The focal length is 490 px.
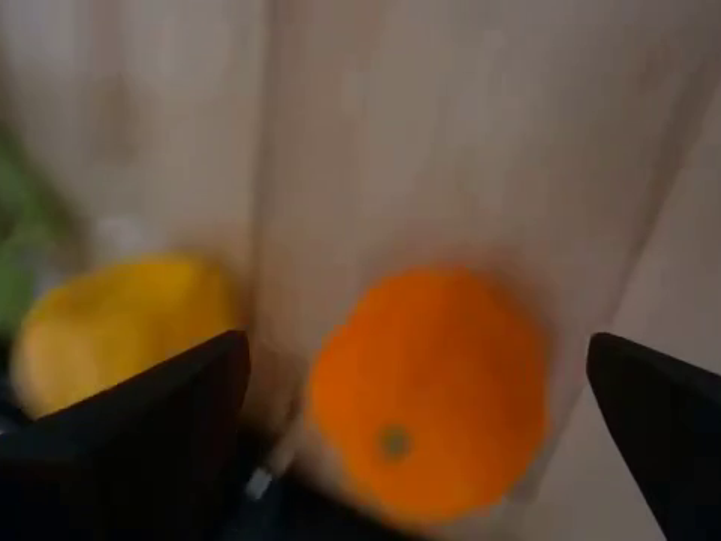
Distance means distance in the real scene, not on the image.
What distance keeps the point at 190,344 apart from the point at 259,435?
0.070 m

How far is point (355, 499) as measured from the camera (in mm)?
231

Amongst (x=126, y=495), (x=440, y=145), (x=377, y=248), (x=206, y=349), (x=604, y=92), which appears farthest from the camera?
(x=377, y=248)

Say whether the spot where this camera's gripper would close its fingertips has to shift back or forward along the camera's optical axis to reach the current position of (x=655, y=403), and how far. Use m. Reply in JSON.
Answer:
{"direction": "back", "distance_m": 0.026}

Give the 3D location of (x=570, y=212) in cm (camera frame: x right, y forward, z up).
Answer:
(6.6, 14.9, 1.8)

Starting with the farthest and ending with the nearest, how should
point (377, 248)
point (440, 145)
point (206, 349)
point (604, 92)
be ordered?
point (377, 248)
point (440, 145)
point (604, 92)
point (206, 349)

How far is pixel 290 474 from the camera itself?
0.794ft

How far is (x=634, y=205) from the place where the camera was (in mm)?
141

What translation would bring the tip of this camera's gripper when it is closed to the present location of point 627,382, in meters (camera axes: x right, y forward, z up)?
(0.036, -0.018, -0.002)

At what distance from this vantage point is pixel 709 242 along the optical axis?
0.448ft

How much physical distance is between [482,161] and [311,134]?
6.1 cm

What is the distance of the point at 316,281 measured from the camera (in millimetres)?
195

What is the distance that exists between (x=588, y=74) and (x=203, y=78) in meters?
0.132

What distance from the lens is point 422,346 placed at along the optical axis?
0.135m

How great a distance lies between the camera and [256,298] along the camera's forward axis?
0.688 ft

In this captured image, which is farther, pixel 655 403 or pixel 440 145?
pixel 440 145

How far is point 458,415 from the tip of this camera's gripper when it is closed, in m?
0.030

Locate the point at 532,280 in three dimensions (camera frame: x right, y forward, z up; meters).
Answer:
(0.058, 0.161, -0.003)

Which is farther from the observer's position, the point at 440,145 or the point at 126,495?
the point at 440,145

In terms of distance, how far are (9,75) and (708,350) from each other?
0.295 meters

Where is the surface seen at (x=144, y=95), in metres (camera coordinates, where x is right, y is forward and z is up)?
(-0.085, 0.195, 0.069)

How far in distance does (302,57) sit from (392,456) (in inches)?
5.11

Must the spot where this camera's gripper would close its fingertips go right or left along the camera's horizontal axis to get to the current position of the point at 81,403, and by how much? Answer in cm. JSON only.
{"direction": "left", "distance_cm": 5.6}

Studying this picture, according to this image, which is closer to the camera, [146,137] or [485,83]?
[485,83]

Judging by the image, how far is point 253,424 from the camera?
0.784 ft

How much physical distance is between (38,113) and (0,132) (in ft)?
0.098

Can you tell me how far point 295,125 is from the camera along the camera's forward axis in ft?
0.574
